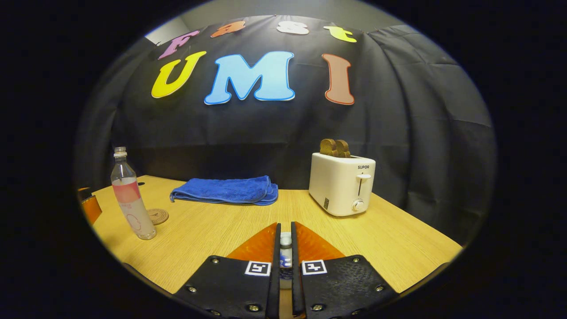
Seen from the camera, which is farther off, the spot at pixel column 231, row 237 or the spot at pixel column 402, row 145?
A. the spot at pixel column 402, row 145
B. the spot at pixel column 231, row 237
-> A. the spot at pixel column 402, row 145
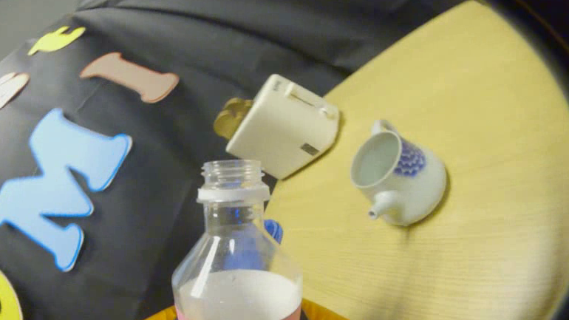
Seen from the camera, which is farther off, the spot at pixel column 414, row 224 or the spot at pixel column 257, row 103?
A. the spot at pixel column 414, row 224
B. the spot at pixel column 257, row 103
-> B. the spot at pixel column 257, row 103
